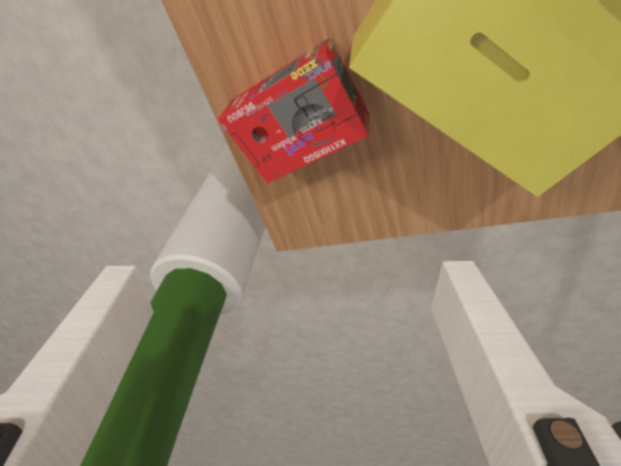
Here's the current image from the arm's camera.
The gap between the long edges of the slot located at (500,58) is 0.6 centimetres.
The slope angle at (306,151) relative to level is 0°.
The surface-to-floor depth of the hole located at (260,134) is 0.8 centimetres.
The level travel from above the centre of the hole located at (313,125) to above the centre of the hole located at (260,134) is 3.4 centimetres.
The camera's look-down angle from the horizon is 48°.
